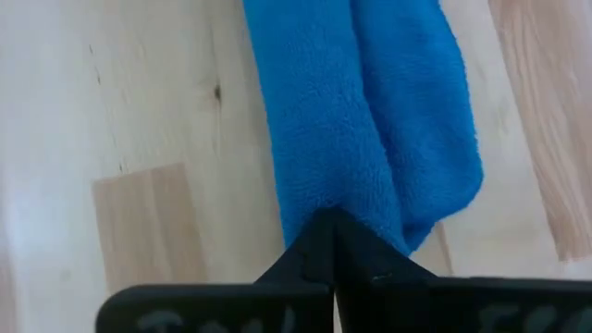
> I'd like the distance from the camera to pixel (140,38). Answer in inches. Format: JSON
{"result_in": 4.2}
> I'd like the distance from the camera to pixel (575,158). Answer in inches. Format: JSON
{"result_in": 4.4}
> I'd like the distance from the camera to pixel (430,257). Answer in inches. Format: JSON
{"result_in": 4.3}
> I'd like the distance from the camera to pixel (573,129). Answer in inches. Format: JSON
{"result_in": 4.5}
